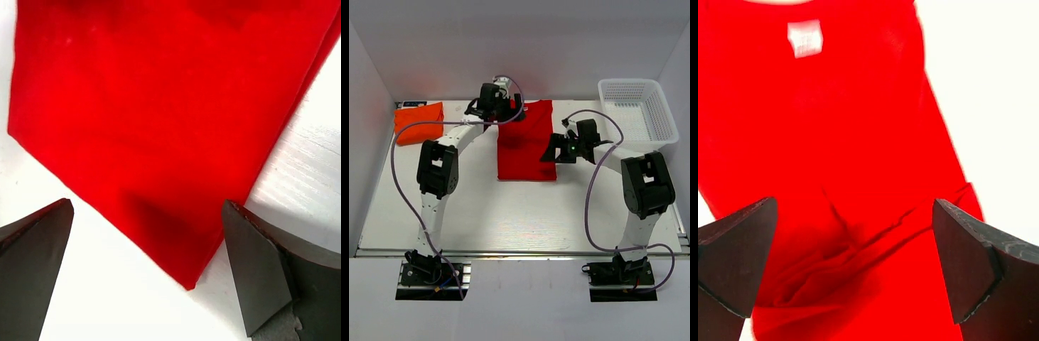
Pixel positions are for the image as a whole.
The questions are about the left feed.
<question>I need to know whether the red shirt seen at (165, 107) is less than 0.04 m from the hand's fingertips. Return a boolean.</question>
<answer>false</answer>
